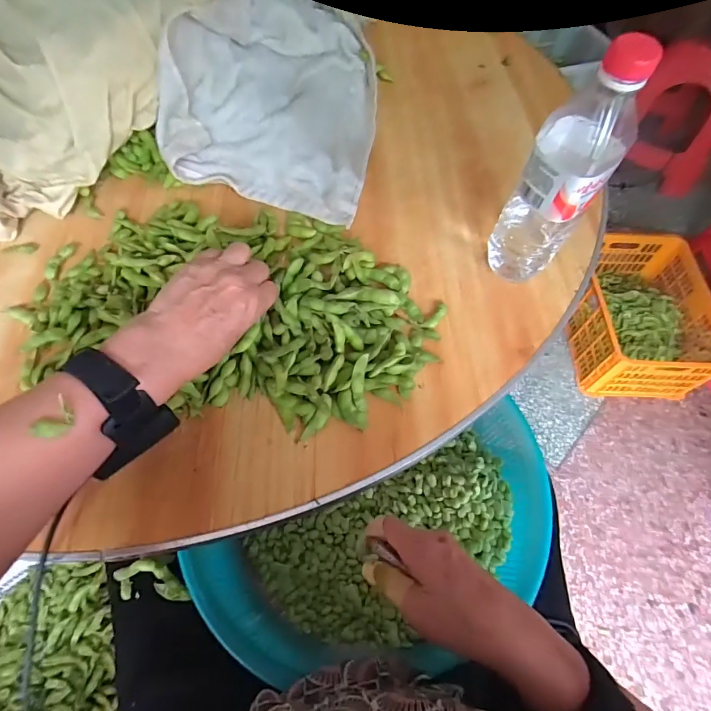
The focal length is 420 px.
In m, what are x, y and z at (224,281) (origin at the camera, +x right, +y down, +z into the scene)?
(-0.106, -0.060, 0.336)

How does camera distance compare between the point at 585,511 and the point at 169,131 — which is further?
the point at 585,511

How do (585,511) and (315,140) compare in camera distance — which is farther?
(585,511)

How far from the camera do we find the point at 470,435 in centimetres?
58.0

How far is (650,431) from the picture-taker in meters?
1.15

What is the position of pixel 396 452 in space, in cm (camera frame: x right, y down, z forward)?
(3.6, 8.5, 36.4)

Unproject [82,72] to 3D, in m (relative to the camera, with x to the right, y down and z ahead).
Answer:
(-0.288, -0.299, 0.440)

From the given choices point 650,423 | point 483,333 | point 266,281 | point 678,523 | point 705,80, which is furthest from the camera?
point 705,80

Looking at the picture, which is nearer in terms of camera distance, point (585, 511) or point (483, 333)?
point (483, 333)

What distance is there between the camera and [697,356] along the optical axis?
48.03 inches

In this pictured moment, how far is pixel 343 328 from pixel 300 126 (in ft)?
0.98

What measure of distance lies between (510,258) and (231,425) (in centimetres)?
34.4

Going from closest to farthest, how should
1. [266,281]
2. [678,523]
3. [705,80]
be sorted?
[266,281] < [678,523] < [705,80]

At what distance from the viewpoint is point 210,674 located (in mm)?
486

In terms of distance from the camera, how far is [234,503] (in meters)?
0.34

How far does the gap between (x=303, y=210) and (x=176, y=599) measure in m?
0.46

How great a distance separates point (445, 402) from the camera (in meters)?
0.39

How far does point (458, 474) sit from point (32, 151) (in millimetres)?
622

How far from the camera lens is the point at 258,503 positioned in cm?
34.3

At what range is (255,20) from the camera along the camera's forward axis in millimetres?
525

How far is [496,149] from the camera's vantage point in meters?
0.57

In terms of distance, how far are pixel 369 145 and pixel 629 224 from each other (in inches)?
62.69

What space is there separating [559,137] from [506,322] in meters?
0.18
